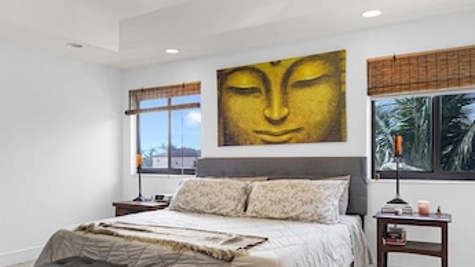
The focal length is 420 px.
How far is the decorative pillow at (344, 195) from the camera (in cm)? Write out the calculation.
Opposite edges: (330, 177), (345, 214)
True size ≈ 37.1 cm
Size in pixels = sqrt((345 - 330)^2 + (214 - 177)^2) = 40 px
Depth = focal length * true size / size in pixels = 420 * 37.1 / 40 = 389.6 cm
